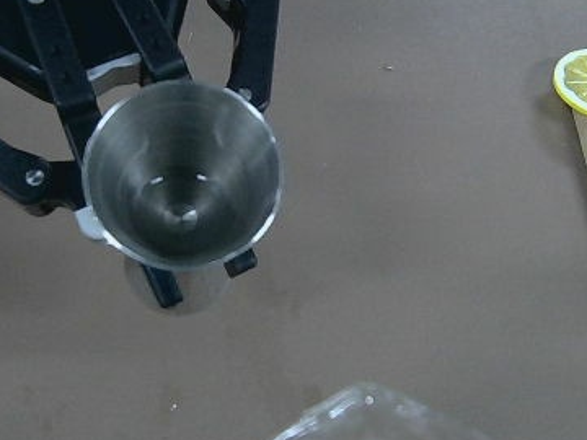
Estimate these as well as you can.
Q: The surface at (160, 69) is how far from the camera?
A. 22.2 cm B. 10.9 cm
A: A. 22.2 cm
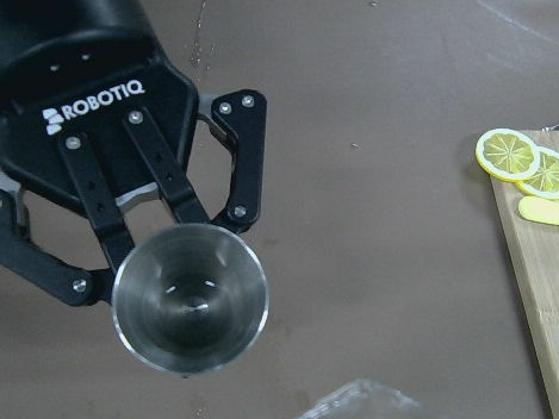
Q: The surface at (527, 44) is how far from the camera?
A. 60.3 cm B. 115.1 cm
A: A. 60.3 cm
